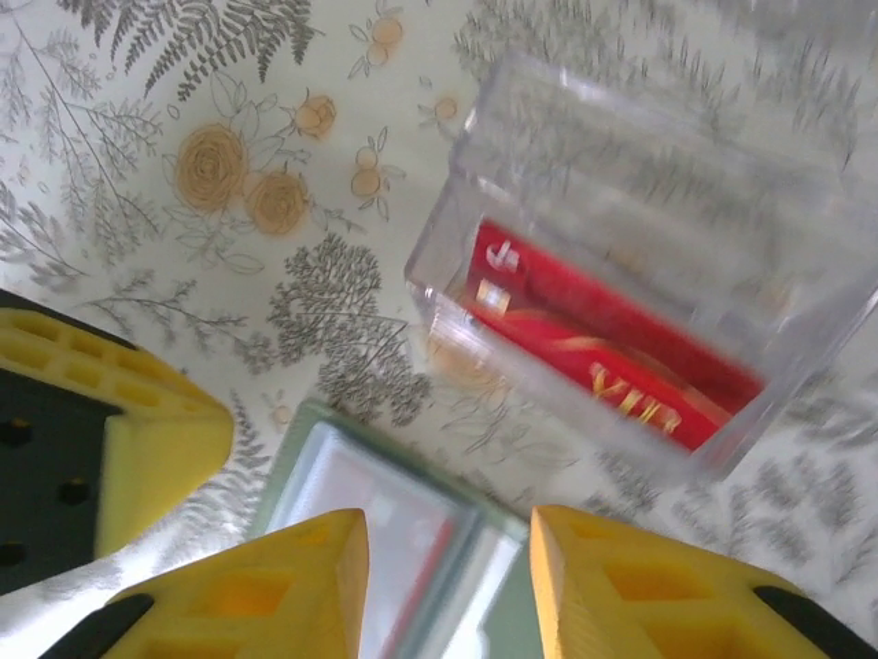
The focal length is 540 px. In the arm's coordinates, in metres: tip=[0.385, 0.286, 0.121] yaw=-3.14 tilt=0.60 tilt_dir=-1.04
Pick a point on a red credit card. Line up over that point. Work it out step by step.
Red credit card: pixel (638, 364)
Going straight down, the gripper lands at: (540, 446)
Error right in the image ≈ 0.033 m
Error up in the image ≈ 0.028 m
Image right, in the arm's axes = (cos(yaw), sin(yaw)) = (cos(-3.14), sin(-3.14)) = (-1.000, -0.002)
Image up, in the arm's axes = (-sin(yaw), cos(yaw)) = (0.002, -1.000)
Move = error right × image right + error up × image up = 0.033 × (-1.000, -0.002) + 0.028 × (0.002, -1.000) = (-0.033, -0.028) m
New position = tip + move = (0.385, 0.286) + (-0.033, -0.028) = (0.352, 0.258) m
Distance to move = √((-0.033)² + (-0.028)²) = 0.043 m
Already lined up (within 0.02 m)? 0.043 ≥ 0.02, so no
